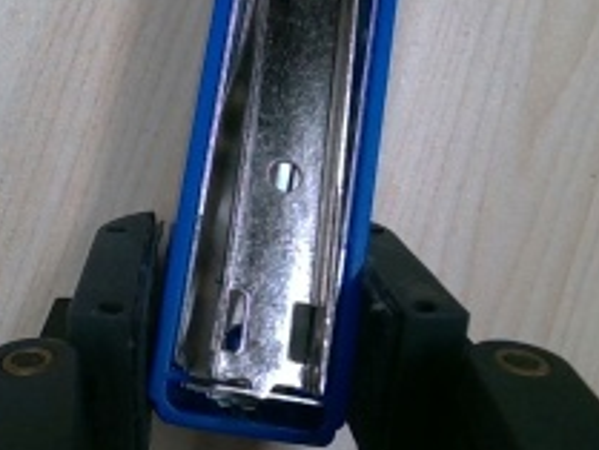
How far into the scene is the opened blue stapler seen at (285, 167), counting from the camera?

8.8 centimeters

How far into the scene is the spot at (113, 342), counting from the camera?

7.0 centimeters

How far into the scene is the spot at (193, 267), counting from the camera?

8.2 centimeters

How far into the scene is the spot at (514, 394), counting from the camera?

6.9 centimeters

How far into the scene is the spot at (583, 405), counting from the camera?

6.9 centimeters

How far into the scene is the spot at (47, 308), counting from the camera?

10.3 centimeters

Distance of the spot at (419, 431) from the lens?

7.9 centimeters

